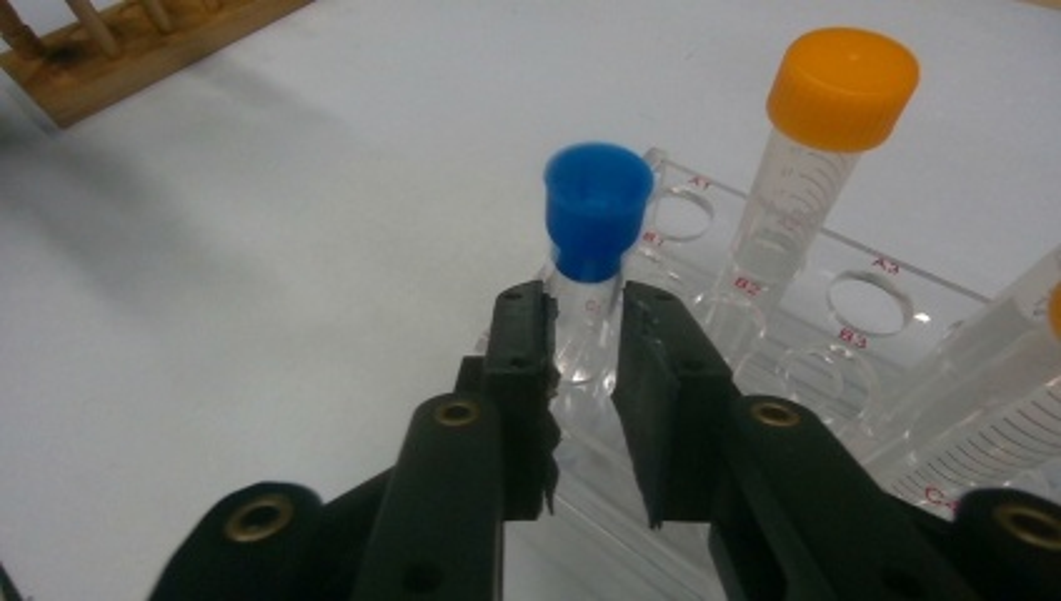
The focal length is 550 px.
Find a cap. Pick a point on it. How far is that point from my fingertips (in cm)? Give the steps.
Where the fingertips would meet: at (572, 331), depth: about 11.2 cm
Cap: at (844, 81), depth: about 8.5 cm
Forward = object depth - fingertip depth = 8.5 - 11.2 = -2.7 cm
Right of the fingertips: about 4.0 cm
Down from the fingertips: about -4.1 cm
Distance = sqrt(forward^2 + right^2 + down^2) = sqrt((-2.7)^2 + 4.0^2 + (-4.1)^2) = 6.3 cm
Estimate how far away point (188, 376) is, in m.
0.197
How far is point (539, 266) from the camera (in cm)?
21.9
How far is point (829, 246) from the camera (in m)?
0.128
